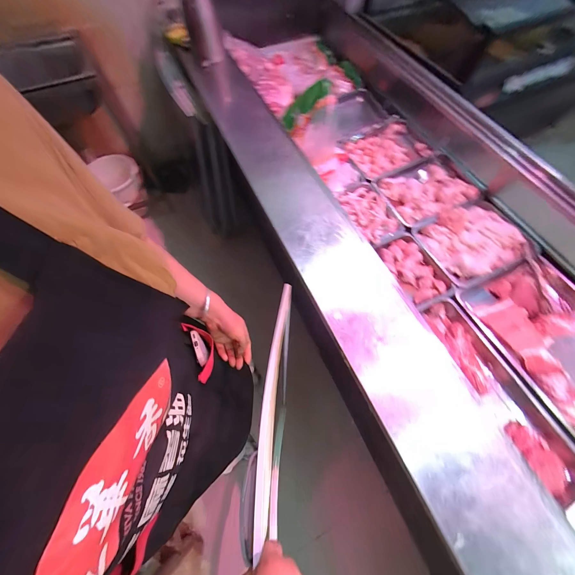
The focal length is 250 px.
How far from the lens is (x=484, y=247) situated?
920mm

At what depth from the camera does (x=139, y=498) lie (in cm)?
21.7

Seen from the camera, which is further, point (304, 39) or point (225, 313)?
point (304, 39)

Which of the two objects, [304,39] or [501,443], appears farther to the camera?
[304,39]

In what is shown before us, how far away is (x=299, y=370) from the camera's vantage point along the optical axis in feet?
4.113

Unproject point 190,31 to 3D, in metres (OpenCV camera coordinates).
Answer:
(-0.379, -1.003, 0.984)

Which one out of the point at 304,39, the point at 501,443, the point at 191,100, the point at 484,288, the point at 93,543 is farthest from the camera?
the point at 304,39

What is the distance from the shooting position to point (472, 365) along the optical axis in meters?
0.773

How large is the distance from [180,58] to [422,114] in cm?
112.1

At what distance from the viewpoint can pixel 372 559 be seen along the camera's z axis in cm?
115.7

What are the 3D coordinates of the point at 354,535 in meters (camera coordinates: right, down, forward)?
(0.326, 1.213, 1.229)

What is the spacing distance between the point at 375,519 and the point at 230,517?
719mm

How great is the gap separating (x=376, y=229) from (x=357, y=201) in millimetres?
164

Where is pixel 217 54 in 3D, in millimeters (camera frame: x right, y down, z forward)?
(-275, -917, 988)

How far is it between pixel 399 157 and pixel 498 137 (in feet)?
1.443

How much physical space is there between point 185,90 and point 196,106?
0.080 metres

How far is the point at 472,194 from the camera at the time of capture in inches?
39.89

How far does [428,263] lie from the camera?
920mm

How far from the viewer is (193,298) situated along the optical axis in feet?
1.617

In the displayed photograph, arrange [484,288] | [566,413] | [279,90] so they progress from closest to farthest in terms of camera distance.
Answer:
[566,413] → [484,288] → [279,90]

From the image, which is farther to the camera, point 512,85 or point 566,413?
point 512,85

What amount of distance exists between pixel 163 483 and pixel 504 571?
556mm

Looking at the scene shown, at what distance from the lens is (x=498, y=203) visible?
990 millimetres
